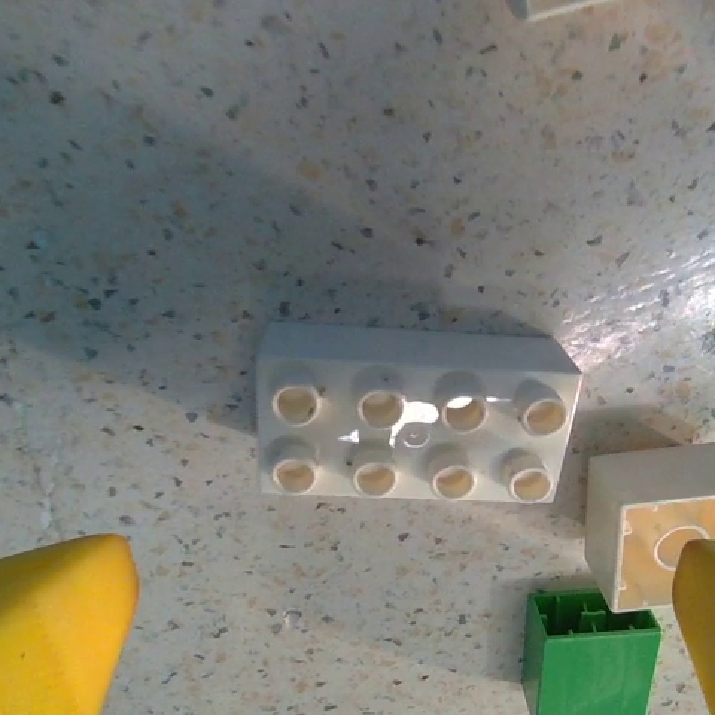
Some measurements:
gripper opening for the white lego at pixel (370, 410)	3.5cm
